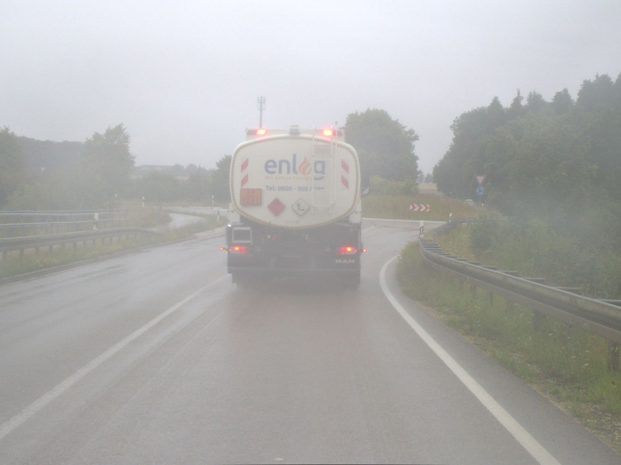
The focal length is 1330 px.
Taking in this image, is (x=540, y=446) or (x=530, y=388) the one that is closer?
(x=540, y=446)

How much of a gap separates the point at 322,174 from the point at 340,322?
2.65m

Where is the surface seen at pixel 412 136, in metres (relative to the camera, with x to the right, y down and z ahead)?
(1.83, -1.72, 23.86)

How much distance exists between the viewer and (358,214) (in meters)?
23.9

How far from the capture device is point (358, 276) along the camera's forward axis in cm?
2401

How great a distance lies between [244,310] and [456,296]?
3.89m

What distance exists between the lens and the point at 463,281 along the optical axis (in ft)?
78.6

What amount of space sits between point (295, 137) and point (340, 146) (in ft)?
2.72

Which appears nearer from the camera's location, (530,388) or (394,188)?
(530,388)

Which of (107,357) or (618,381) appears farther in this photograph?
(107,357)

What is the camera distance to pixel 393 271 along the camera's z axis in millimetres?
23939

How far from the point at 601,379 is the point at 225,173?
42.7ft

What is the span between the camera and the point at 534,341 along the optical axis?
14657 mm

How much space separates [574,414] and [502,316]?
754 cm

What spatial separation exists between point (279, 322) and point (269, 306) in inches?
13.2

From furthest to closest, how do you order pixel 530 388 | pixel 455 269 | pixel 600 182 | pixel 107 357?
pixel 600 182 → pixel 455 269 → pixel 107 357 → pixel 530 388

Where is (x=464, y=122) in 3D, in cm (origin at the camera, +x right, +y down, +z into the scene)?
(275, -196, 2383)

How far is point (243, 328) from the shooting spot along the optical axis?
2398cm

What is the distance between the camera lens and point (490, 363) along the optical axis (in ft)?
43.7

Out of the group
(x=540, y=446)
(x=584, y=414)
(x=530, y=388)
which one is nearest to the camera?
(x=540, y=446)

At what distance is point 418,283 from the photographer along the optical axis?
86.3ft

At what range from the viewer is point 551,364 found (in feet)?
40.4

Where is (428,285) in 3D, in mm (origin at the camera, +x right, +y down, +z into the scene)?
(2127, 946, 23959)
